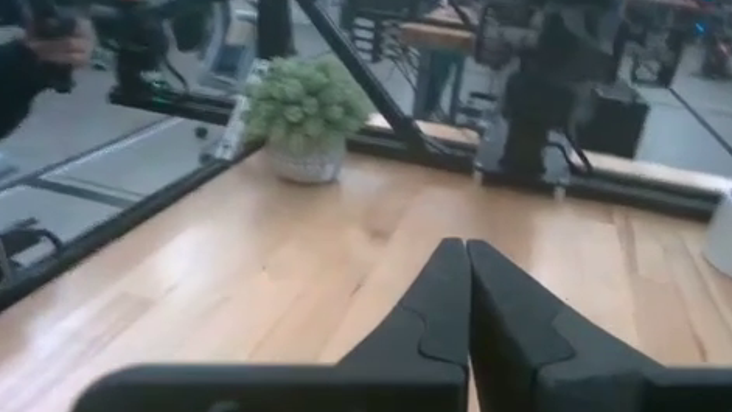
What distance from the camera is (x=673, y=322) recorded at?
41.7cm

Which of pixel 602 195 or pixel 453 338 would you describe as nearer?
pixel 453 338

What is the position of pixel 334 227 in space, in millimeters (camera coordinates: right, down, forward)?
(-31, 22, 527)

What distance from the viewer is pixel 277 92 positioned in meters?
0.555

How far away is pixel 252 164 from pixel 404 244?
0.255m

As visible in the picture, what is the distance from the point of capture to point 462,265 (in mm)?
94

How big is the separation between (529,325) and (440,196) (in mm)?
546

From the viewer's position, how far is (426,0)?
7.391 feet

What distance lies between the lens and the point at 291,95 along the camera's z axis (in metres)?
0.543

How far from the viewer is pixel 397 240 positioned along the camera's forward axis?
516mm

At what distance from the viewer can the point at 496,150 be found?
0.672 m

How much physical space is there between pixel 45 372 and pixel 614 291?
1.487ft

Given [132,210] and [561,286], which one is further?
[132,210]

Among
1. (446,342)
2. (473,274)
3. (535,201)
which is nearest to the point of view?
(446,342)

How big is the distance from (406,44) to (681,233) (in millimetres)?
1528

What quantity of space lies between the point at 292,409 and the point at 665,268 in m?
0.559

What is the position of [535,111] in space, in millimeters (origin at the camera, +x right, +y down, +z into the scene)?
(212, -118, 610)

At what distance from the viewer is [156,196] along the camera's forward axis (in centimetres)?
55.5

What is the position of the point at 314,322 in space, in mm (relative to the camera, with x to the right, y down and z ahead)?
(-39, 90, 398)

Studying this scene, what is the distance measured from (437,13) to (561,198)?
67.35 inches

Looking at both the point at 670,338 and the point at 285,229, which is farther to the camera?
the point at 285,229

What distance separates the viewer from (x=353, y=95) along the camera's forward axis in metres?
0.579

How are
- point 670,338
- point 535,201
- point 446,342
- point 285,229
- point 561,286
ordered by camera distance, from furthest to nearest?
point 535,201 > point 285,229 > point 561,286 > point 670,338 > point 446,342
